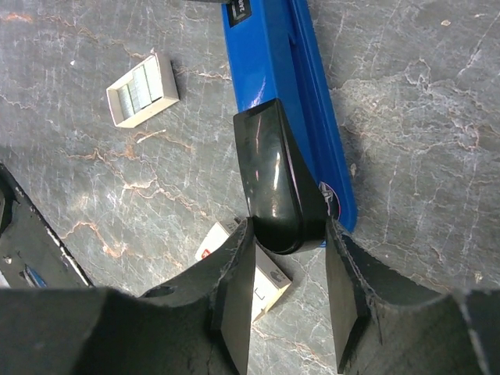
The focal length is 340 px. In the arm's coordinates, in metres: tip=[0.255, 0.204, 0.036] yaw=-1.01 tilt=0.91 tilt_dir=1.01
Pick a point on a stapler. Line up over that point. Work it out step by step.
Stapler: pixel (294, 171)
Spot straight below the gripper: (292, 226)
Gap right in the picture ~ 0.008 m
Gap up in the picture ~ 0.024 m
Picture right, in the arm's axes = (cos(yaw), sin(yaw)) = (cos(-1.01), sin(-1.01)) = (0.532, -0.847)
Picture up, in the arm's axes = (-sin(yaw), cos(yaw)) = (0.847, 0.532)
Move = gap right * picture right + gap up * picture up = 0.008 * (0.532, -0.847) + 0.024 * (0.847, 0.532) = (0.025, 0.006) m
New position = tip + move = (0.255, 0.204) + (0.025, 0.006) = (0.280, 0.210) m
Distance to move = sqrt(0.025**2 + 0.006**2) = 0.026 m
Lined up to begin with (within 0.02 m)? 0.026 >= 0.02, so no
